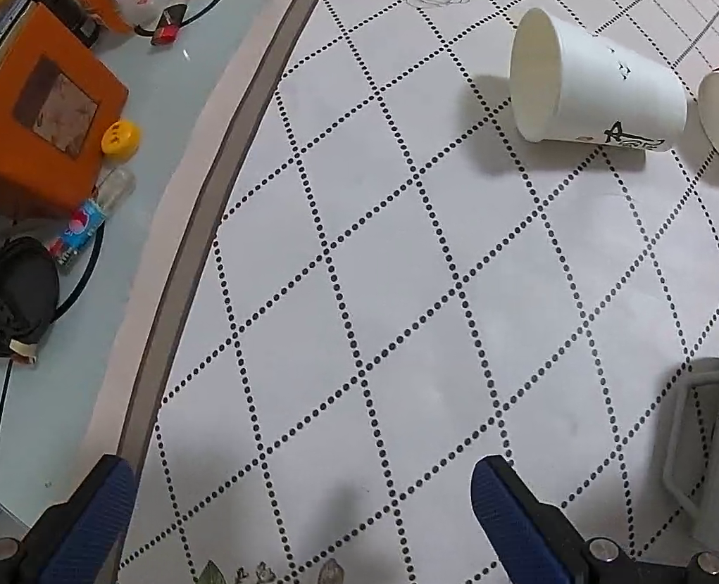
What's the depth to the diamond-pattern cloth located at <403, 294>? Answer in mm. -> 209 millimeters
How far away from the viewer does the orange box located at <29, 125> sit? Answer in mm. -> 193 millimeters
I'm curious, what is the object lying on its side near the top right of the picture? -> A white paper cup
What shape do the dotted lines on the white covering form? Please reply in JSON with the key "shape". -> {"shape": "diamond"}
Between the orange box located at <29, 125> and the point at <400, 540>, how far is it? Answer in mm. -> 313 millimeters
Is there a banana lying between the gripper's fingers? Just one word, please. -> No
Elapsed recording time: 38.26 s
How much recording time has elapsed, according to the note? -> The elapsed recording time is 38.26 s.
